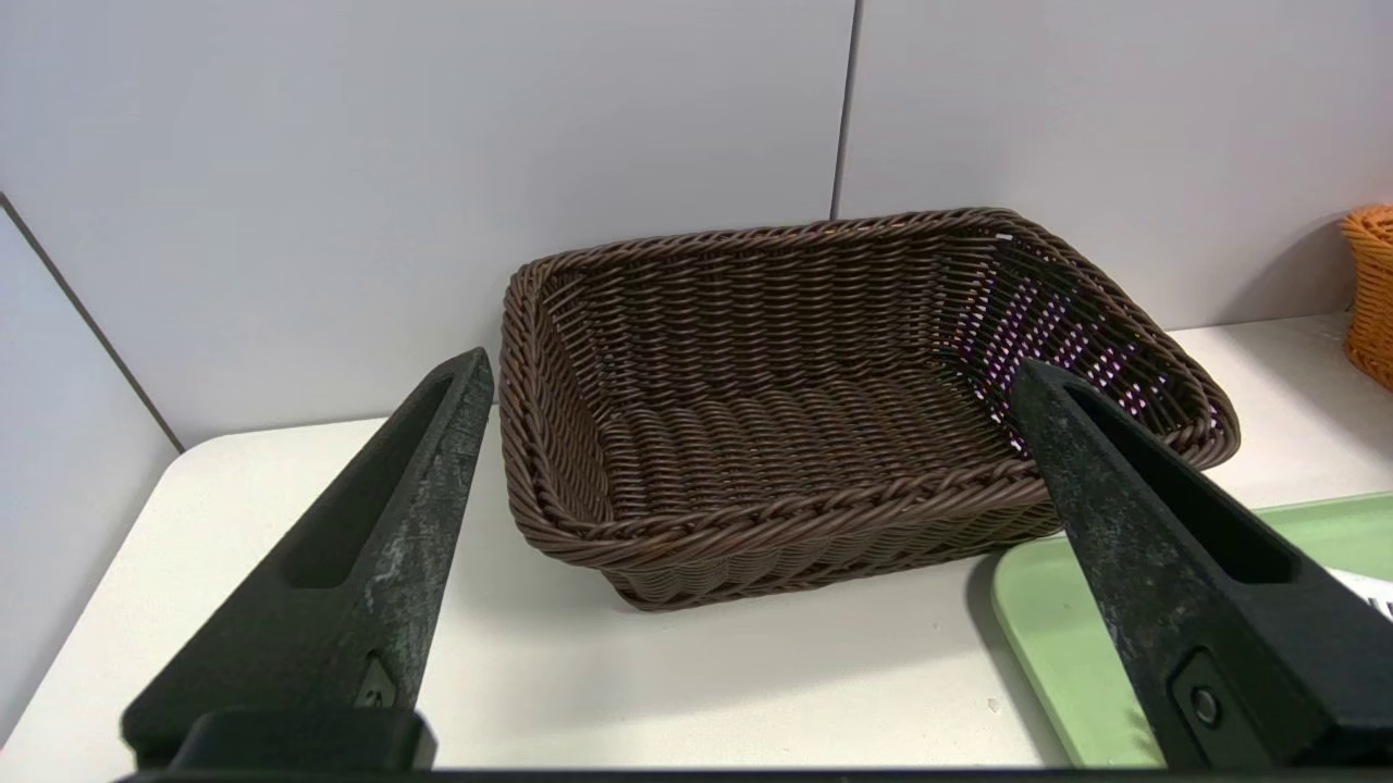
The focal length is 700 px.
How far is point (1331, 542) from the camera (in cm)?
34.8
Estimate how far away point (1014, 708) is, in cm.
29.4
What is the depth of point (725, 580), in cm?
31.3
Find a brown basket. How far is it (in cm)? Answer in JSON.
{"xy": [762, 442], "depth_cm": 40.1}
